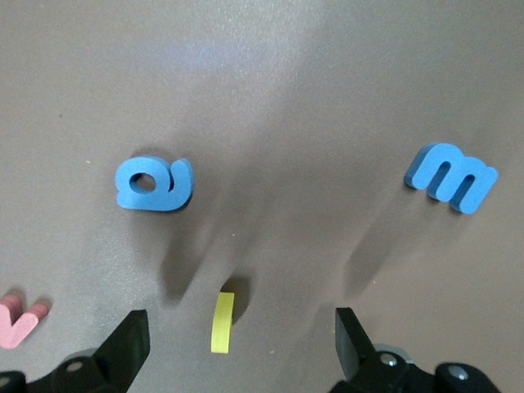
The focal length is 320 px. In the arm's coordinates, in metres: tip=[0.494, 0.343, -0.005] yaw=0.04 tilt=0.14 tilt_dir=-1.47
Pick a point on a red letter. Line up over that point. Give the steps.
Red letter: at (17, 321)
Spot straight below the gripper: (243, 312)
Error right in the picture ≈ -0.109 m
Error up in the picture ≈ 0.003 m
Picture right, in the arm's axes = (cos(yaw), sin(yaw)) = (cos(0.04), sin(0.04)) = (0.999, 0.040)
Picture up, in the arm's axes = (-sin(yaw), cos(yaw)) = (-0.040, 0.999)
Move = error right × picture right + error up × picture up = -0.109 × (0.999, 0.040) + 0.003 × (-0.040, 0.999) = (-0.109, -0.001) m
Goal = tip + move = (0.494, 0.343) + (-0.109, -0.001) = (0.385, 0.342) m
Length of the move = √((-0.109)² + (-0.001)²) = 0.109 m
Lined up before the move (within 0.02 m)? 0.109 ≥ 0.02, so no
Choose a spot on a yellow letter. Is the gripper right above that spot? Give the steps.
Yellow letter: at (222, 321)
Spot straight below the gripper: (243, 312)
Error right in the picture ≈ -0.008 m
Error up in the picture ≈ 0.010 m, ignoring height (the point only appears below the landing spot because of the viewpoint)
Picture right, in the arm's axes = (cos(yaw), sin(yaw)) = (cos(0.04), sin(0.04)) = (0.999, 0.040)
Picture up, in the arm's axes = (-sin(yaw), cos(yaw)) = (-0.040, 0.999)
Move = error right × picture right + error up × picture up = -0.008 × (0.999, 0.040) + 0.010 × (-0.040, 0.999) = (-0.008, 0.010) m
Goal = tip + move = (0.494, 0.343) + (-0.008, 0.010) = (0.486, 0.353) m
Length of the move = √((-0.008)² + 0.010²) = 0.013 m
Lined up (within 0.02 m)? 0.013 < 0.02, so yes
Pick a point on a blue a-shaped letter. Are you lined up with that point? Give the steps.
Blue a-shaped letter: at (153, 183)
Spot straight below the gripper: (243, 312)
Error right in the picture ≈ -0.038 m
Error up in the picture ≈ 0.070 m
Picture right, in the arm's axes = (cos(yaw), sin(yaw)) = (cos(0.04), sin(0.04)) = (0.999, 0.040)
Picture up, in the arm's axes = (-sin(yaw), cos(yaw)) = (-0.040, 0.999)
Move = error right × picture right + error up × picture up = -0.038 × (0.999, 0.040) + 0.070 × (-0.040, 0.999) = (-0.041, 0.068) m
Goal = tip + move = (0.494, 0.343) + (-0.041, 0.068) = (0.453, 0.411) m
Length of the move = √((-0.041)² + 0.068²) = 0.079 m
Lined up (within 0.02 m)? 0.079 ≥ 0.02, so no
